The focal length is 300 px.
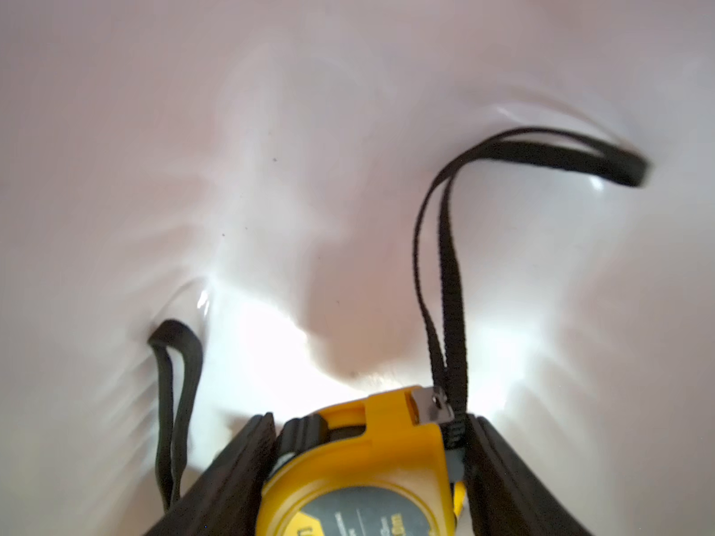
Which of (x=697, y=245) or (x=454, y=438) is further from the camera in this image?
(x=697, y=245)

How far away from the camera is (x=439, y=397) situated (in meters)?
0.084

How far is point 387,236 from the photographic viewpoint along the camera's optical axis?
0.106 metres

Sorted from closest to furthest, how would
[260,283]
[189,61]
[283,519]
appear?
[283,519] < [189,61] < [260,283]

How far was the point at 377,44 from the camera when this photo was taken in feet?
0.285

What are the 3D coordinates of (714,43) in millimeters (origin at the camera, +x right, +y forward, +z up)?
(108, 84, 63)

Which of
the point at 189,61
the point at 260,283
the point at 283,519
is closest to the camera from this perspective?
the point at 283,519

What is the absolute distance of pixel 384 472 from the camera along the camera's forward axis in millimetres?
68

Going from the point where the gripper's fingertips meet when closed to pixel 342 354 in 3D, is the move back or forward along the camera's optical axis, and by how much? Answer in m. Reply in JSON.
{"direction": "forward", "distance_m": 0.028}

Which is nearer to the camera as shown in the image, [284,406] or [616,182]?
[616,182]

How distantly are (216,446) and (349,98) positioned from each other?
0.148m

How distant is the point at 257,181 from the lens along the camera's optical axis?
101 millimetres

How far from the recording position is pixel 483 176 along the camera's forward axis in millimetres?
99

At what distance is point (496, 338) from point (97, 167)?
0.154 m

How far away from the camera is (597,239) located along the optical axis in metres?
0.106

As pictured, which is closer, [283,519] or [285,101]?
[283,519]

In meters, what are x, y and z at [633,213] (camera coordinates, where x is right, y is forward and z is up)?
(0.099, 0.102, 0.018)

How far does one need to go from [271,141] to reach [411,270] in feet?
0.206

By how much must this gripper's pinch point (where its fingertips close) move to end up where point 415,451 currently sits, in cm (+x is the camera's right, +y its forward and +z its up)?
(0.8, -2.7, 1.0)

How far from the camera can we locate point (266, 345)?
0.123 meters

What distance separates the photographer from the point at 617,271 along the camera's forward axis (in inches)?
4.33

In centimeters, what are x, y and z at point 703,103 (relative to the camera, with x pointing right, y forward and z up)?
(11.1, 9.0, 4.9)

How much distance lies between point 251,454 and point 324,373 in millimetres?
53

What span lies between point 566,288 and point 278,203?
0.112 metres

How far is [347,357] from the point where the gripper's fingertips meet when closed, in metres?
0.033

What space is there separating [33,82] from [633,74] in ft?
0.598

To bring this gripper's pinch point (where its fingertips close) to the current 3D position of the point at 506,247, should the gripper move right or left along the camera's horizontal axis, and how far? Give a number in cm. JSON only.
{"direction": "right", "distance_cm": 5.0}
